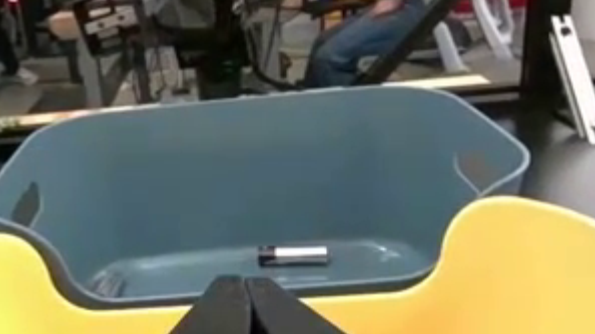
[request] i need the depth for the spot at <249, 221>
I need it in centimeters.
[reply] Roughly 49.9 centimeters.
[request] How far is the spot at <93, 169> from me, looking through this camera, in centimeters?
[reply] Roughly 45.9 centimeters.
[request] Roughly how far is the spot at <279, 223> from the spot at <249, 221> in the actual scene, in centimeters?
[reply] Roughly 2.3 centimeters.
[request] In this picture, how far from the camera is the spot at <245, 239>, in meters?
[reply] Roughly 0.502 meters.
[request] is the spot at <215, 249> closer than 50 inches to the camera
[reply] Yes.
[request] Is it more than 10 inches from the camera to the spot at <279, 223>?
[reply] Yes.
